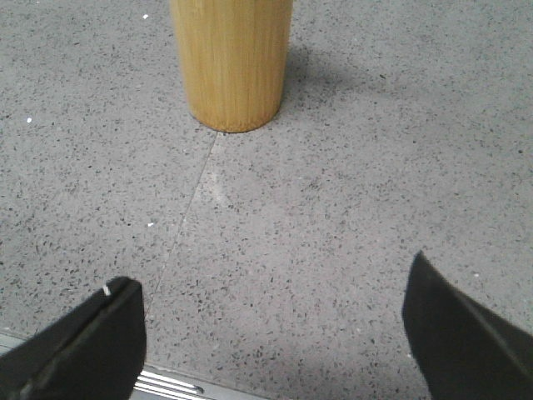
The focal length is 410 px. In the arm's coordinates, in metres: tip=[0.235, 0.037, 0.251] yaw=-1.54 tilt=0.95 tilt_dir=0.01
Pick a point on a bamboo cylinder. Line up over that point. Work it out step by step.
Bamboo cylinder: at (231, 41)
Spot straight below the gripper: (270, 385)
Error right in the picture ≈ -0.020 m
Error up in the picture ≈ 0.180 m
Picture right, in the arm's axes = (cos(yaw), sin(yaw)) = (cos(-1.54), sin(-1.54)) = (0.031, -1.000)
Picture up, in the arm's axes = (-sin(yaw), cos(yaw)) = (1.000, 0.031)
Move = error right × picture right + error up × picture up = -0.020 × (0.031, -1.000) + 0.180 × (1.000, 0.031) = (0.179, 0.026) m
Target = tip + move = (0.235, 0.037) + (0.179, 0.026) = (0.414, 0.063) m
Length of the move = √(0.179² + 0.026²) = 0.181 m
Lined up before moving (within 0.02 m)? 0.181 ≥ 0.02, so no
